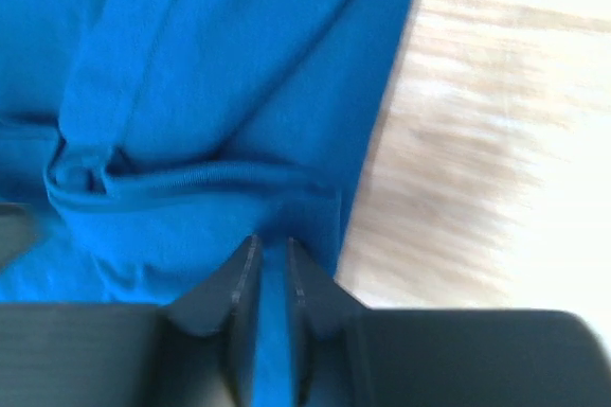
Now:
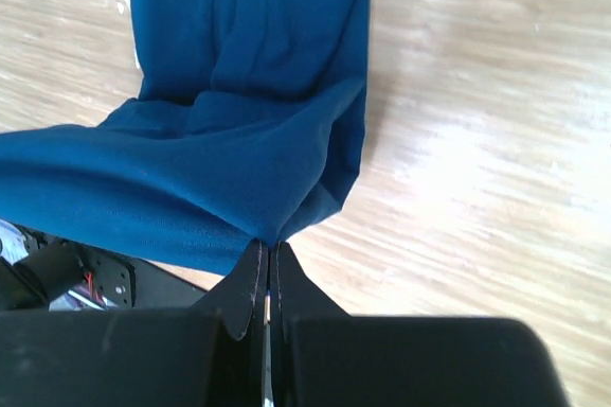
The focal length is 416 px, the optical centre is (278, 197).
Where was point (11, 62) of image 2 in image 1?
out of view
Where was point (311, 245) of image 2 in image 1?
out of view
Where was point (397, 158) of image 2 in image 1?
out of view
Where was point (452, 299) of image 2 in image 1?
out of view
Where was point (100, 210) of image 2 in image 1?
out of view
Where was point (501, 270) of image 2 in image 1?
out of view
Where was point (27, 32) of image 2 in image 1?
out of view
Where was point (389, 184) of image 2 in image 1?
out of view
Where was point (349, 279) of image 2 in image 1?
out of view
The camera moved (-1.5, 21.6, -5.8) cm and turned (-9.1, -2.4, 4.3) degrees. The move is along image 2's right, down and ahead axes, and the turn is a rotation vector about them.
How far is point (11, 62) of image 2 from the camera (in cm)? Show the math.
Match in image 1: out of view, so can't triangulate
Depth by eye ~ 44.1 cm
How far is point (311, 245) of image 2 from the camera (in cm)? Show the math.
Match in image 1: out of view, so can't triangulate
Depth by eye ~ 35.0 cm
